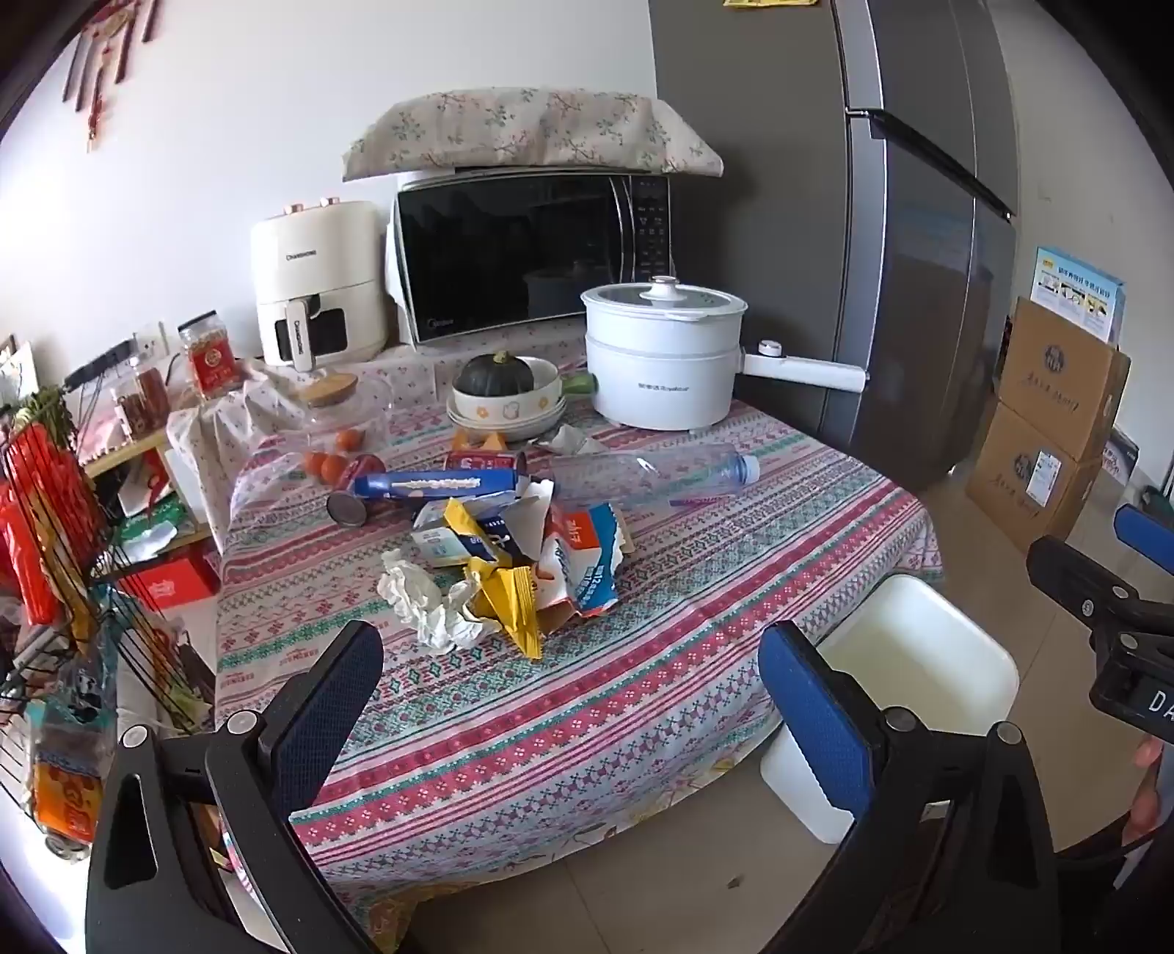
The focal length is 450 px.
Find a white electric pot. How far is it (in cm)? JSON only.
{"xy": [661, 352], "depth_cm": 52.8}
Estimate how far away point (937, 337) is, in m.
0.641
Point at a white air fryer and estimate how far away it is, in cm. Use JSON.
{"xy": [320, 282], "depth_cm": 57.0}
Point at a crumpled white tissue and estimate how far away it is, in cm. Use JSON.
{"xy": [426, 598], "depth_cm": 30.9}
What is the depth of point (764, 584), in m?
0.371
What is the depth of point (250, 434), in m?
0.595
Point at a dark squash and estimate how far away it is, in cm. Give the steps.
Pixel: (494, 374)
Endpoints: (459, 375), (532, 372)
Size in pixels = sqrt((532 - 459)**2 + (375 - 372)**2) = 73 px
Real size ~ 9.7 cm
Distance from the camera = focal length * real size / size in pixels = 450 * 9.7 / 73 = 59.8 cm
